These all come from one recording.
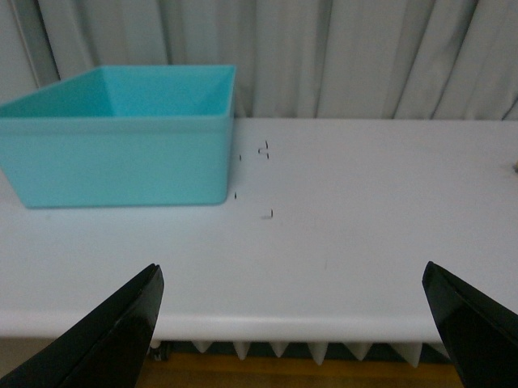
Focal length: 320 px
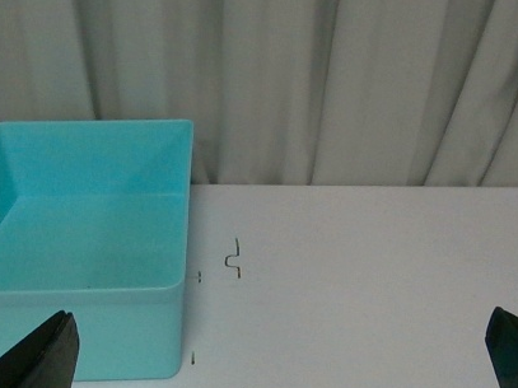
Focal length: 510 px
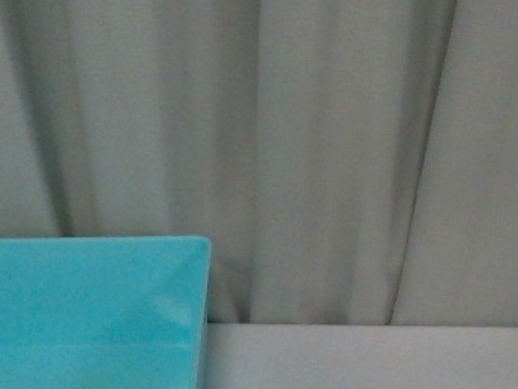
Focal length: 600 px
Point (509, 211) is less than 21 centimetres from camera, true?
No.
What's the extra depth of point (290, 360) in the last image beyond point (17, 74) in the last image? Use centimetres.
7.2 centimetres.
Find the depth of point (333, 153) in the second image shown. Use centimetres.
65.1 centimetres.
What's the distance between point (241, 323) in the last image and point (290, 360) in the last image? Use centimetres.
6.7 centimetres.
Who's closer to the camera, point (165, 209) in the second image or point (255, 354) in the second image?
Point (255, 354) in the second image.
